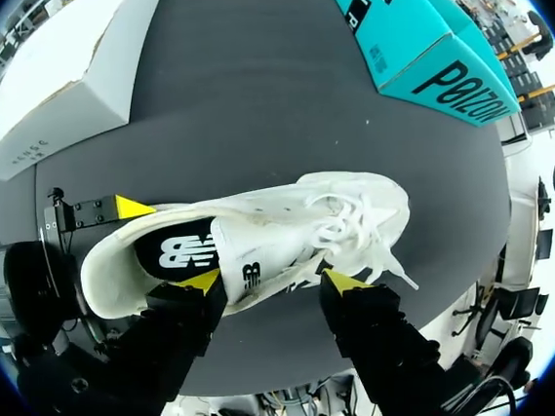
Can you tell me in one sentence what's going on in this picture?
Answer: Black grippers with yellow tips are positioned around a shoe on a dark table, with a couple of boxes nearby and an office-like room in the background.
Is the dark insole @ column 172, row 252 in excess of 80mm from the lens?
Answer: yes
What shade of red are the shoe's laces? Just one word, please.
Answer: White
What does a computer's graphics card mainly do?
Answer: Renders images for display
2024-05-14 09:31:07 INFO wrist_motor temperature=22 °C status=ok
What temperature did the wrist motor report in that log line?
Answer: The wrist motor reported a temperature of 22 °C.
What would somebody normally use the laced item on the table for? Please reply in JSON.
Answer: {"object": "shoe", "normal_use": "worn on the foot to protect it and make walking comfortable"}
